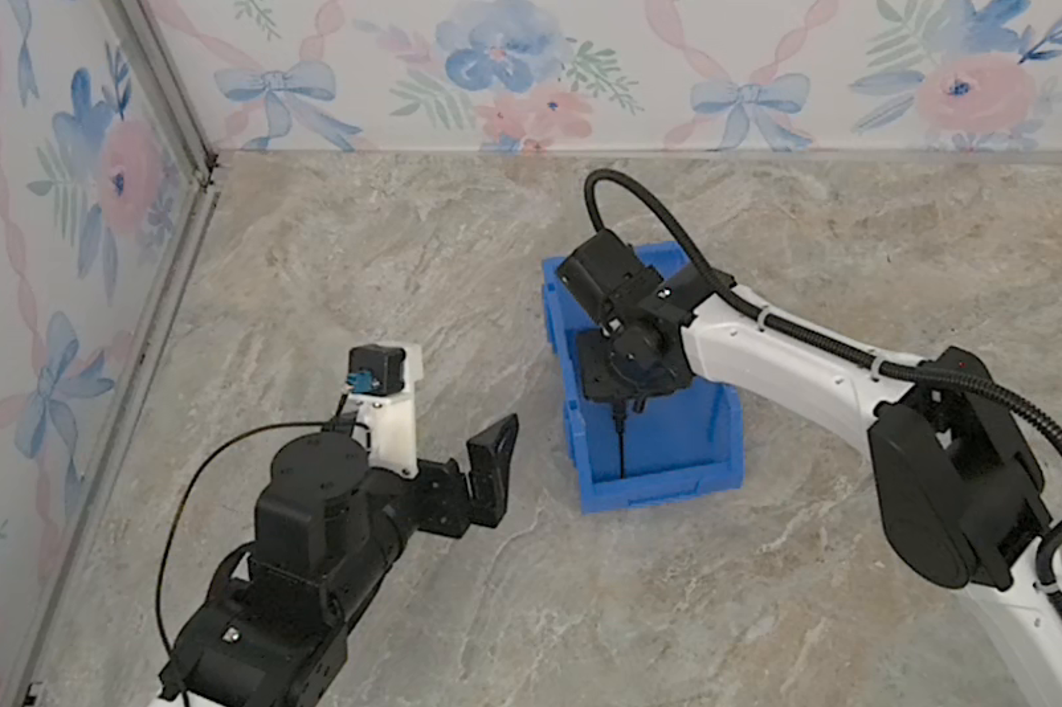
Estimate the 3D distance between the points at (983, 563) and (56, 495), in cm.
85.0
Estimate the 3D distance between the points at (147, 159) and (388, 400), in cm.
67.0
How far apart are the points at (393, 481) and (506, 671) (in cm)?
27.2
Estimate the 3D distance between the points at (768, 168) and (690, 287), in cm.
50.0
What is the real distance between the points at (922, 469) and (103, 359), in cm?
87.1
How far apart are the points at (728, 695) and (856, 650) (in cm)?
11.9
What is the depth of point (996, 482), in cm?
62.5
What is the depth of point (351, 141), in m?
1.248
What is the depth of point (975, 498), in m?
0.617
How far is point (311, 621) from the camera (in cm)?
59.3
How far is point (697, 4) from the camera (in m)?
1.092
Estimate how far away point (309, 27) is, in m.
1.115
